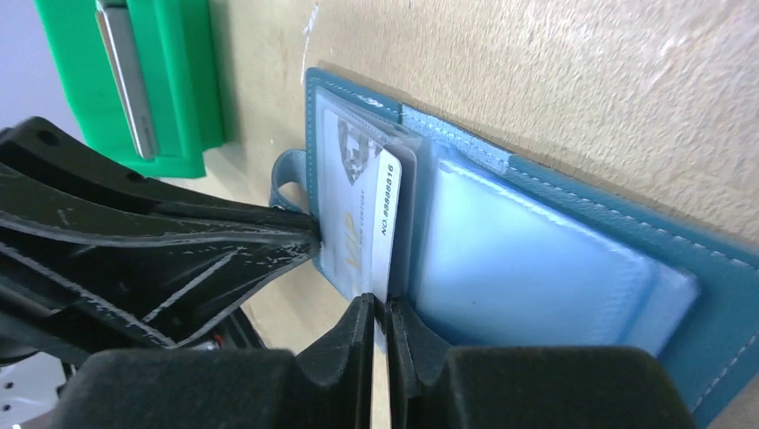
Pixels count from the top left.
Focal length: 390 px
Would you say the card holder near column 491, row 197 is left or right of the gripper?
Right.
What advance is still needed to bring the fingertips level with the green tray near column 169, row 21 in inches?
About 5.4 inches.
Measure the sideways offset of the green tray from the jaws. [inches]
4.5 inches left.
